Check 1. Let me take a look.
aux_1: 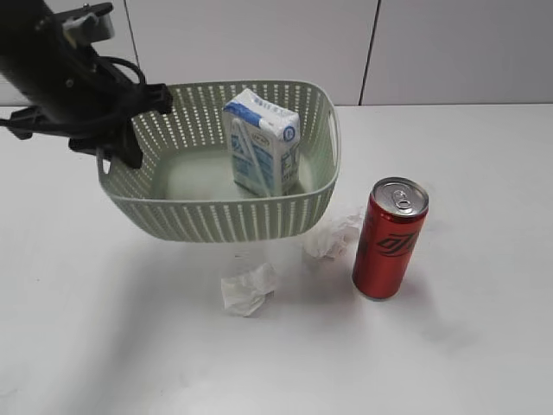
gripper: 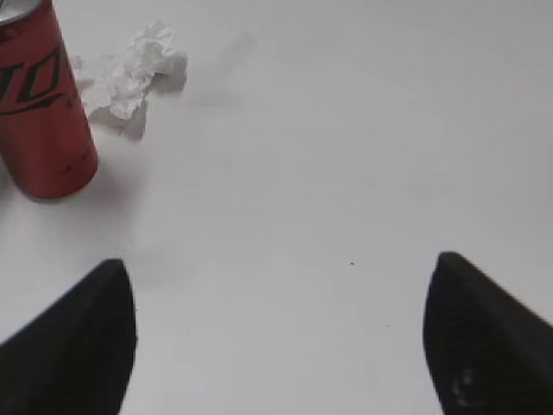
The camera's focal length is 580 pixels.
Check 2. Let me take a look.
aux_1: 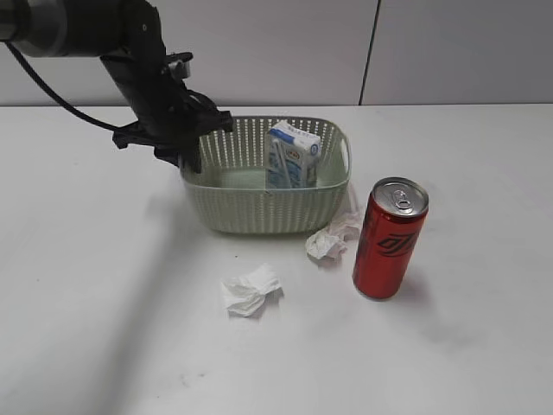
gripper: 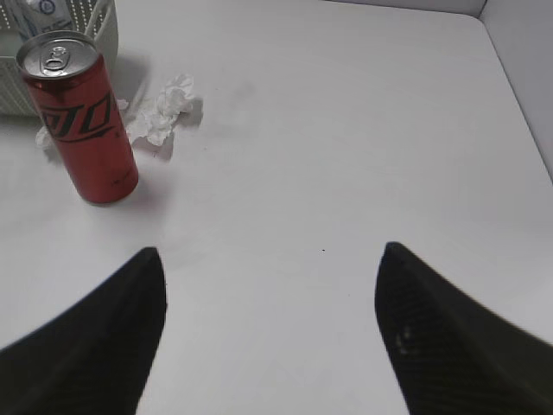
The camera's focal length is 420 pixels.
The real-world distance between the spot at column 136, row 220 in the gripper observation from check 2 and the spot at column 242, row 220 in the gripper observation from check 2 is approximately 9.3 centimeters.
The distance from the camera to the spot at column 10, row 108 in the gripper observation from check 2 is 43.0 centimeters.
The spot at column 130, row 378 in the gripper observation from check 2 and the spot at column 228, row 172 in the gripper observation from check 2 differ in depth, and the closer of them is the spot at column 130, row 378 in the gripper observation from check 2.
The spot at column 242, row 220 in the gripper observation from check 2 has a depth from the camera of 38.0 centimeters.
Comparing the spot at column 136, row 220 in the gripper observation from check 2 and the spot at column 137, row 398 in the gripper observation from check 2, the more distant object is the spot at column 136, row 220 in the gripper observation from check 2.
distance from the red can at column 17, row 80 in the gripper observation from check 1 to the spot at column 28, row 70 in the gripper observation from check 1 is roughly 0.8 centimeters
